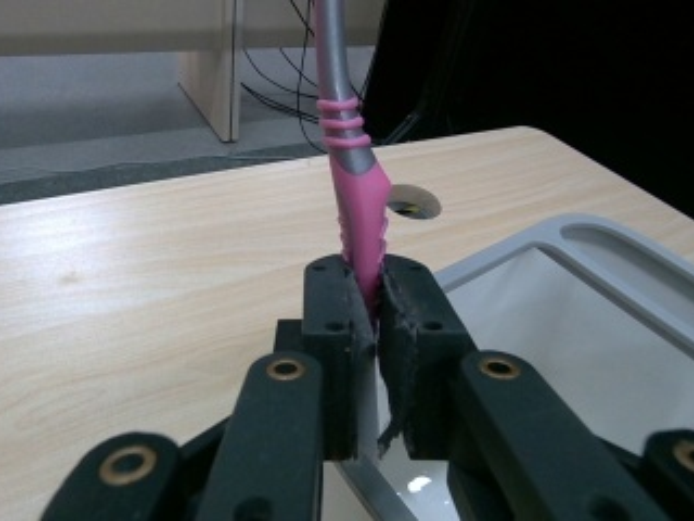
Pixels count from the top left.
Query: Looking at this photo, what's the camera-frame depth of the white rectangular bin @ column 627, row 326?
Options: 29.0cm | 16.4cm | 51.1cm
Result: 16.4cm
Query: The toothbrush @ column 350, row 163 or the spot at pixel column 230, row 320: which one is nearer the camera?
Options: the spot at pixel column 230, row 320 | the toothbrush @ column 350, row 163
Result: the toothbrush @ column 350, row 163
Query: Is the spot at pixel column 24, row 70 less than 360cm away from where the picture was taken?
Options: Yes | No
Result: Yes
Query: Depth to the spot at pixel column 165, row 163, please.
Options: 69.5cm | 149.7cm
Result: 149.7cm
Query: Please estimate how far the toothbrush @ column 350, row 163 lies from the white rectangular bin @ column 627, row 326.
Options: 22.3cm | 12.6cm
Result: 12.6cm
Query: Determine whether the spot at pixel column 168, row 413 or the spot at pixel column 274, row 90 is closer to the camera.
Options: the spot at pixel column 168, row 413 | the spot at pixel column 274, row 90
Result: the spot at pixel column 168, row 413
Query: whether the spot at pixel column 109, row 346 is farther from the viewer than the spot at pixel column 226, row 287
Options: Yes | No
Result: No
